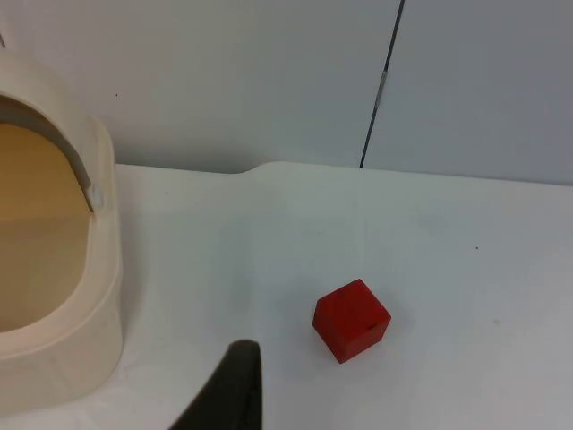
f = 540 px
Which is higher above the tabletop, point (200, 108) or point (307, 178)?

It's point (200, 108).

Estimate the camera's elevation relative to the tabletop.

It's 48.1 cm up.

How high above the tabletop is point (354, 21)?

It's 20.8 cm up.

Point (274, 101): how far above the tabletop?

Its height is 9.9 cm.

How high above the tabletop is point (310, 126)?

It's 6.7 cm up.

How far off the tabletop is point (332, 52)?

It's 17.0 cm up.

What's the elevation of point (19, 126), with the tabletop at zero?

It's 23.4 cm up.

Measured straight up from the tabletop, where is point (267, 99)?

It's 10.2 cm up.

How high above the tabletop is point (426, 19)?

It's 21.6 cm up.

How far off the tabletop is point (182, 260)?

It's 0.0 cm up.

